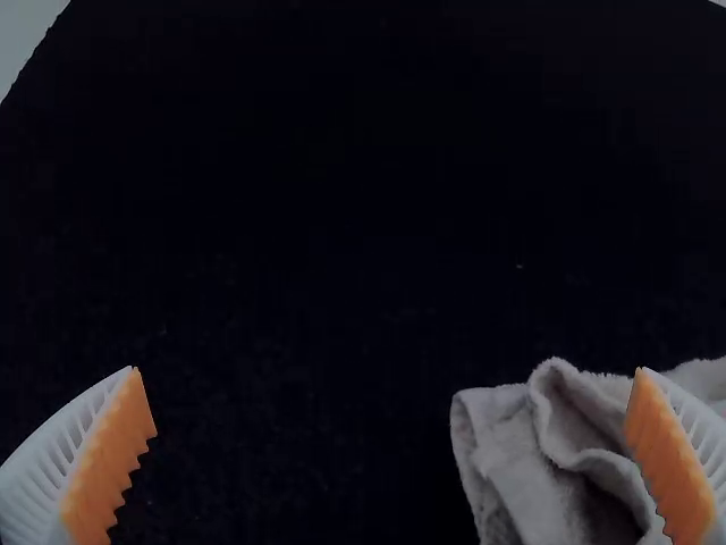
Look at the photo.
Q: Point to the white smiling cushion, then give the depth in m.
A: I don't see a white smiling cushion.
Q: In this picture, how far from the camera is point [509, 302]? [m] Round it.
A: 0.29 meters or so.
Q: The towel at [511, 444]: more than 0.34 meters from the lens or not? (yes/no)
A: no
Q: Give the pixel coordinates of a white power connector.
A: I can't see the white power connector here.
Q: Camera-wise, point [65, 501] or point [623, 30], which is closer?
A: Point [65, 501] is the nearer one.
